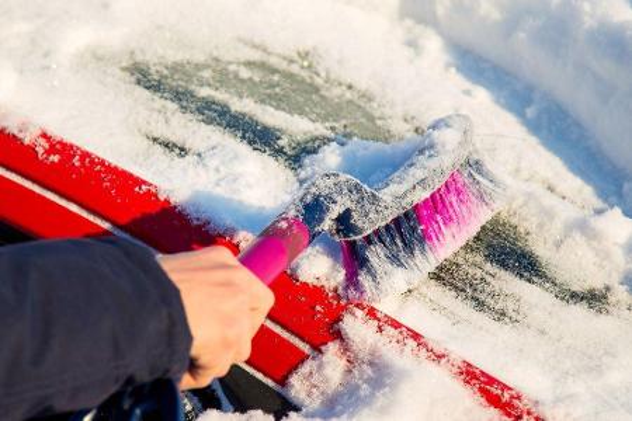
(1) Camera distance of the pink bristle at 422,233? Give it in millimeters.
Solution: 911 millimeters
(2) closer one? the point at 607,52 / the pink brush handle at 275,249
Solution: the pink brush handle at 275,249
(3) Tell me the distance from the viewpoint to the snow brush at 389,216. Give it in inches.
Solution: 34.7 inches
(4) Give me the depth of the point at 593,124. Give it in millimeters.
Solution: 1178 millimeters
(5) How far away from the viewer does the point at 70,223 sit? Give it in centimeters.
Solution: 87.0 centimeters
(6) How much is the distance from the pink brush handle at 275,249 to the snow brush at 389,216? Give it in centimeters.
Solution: 12.9 centimeters
